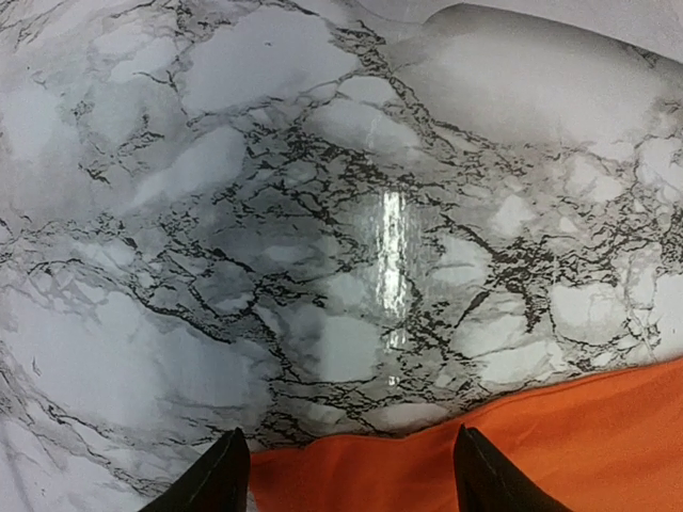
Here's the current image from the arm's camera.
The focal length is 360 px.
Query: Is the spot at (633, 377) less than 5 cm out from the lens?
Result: no
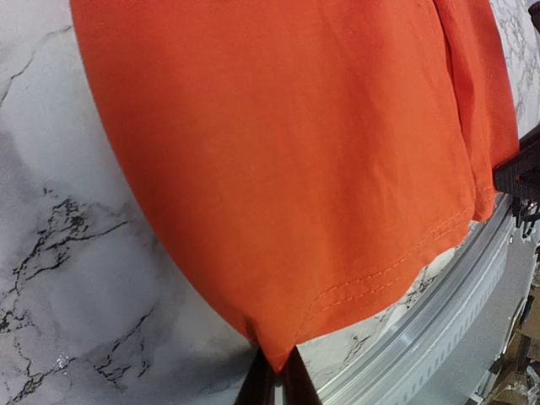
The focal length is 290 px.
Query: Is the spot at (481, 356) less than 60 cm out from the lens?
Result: yes
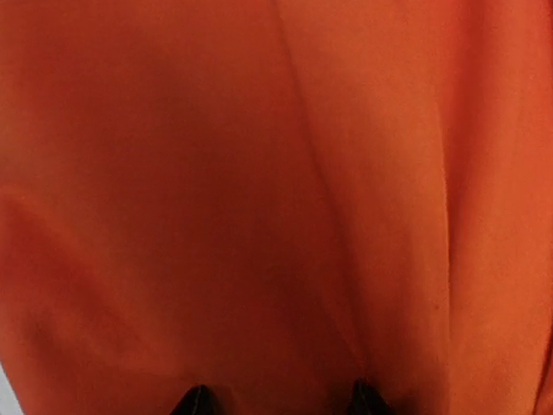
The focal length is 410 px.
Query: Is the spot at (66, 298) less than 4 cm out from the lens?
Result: no
